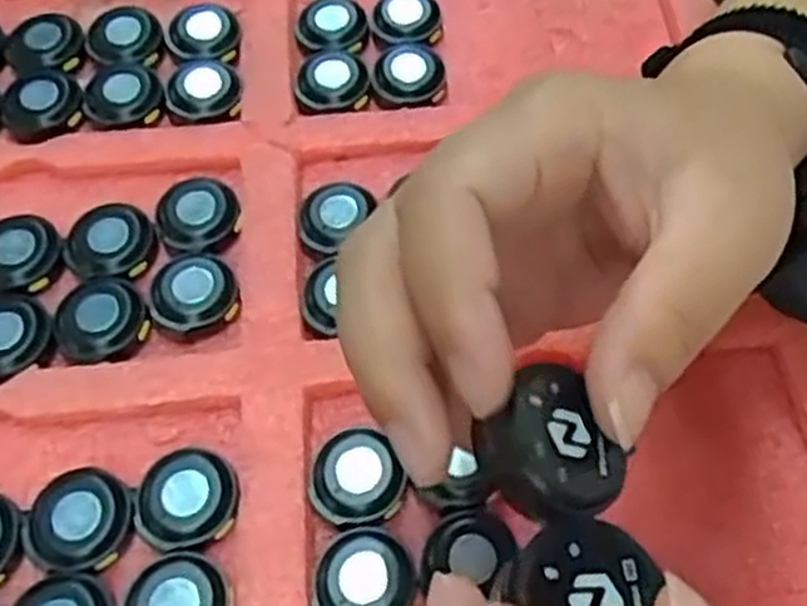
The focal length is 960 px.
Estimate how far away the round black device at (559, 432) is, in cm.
18.1
